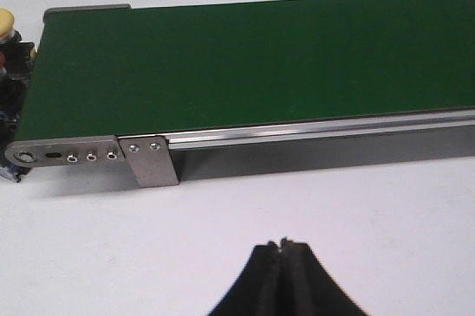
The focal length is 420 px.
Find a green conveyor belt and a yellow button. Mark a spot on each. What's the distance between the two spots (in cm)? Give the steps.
Green conveyor belt: pixel (120, 72), depth ≈ 35.2 cm
Yellow button: pixel (6, 16), depth ≈ 36.8 cm
Gap across the image ≈ 11.6 cm
Depth gap = 36.8 − 35.2 = 1.6 cm
Total distance = √(gap across the image² + depth gap²) = √(11.6² + 1.6²) = 11.7 cm
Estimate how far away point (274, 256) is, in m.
0.11
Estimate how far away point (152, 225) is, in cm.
35.4
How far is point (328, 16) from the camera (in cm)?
39.8
